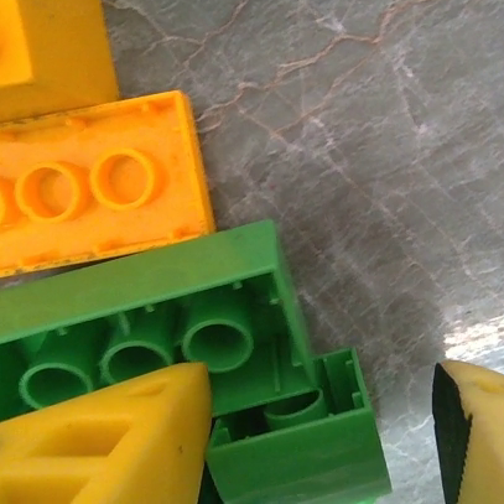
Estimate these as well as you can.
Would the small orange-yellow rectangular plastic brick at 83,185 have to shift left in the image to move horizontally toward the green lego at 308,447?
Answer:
no
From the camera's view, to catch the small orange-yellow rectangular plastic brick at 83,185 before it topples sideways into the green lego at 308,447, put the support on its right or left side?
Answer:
right
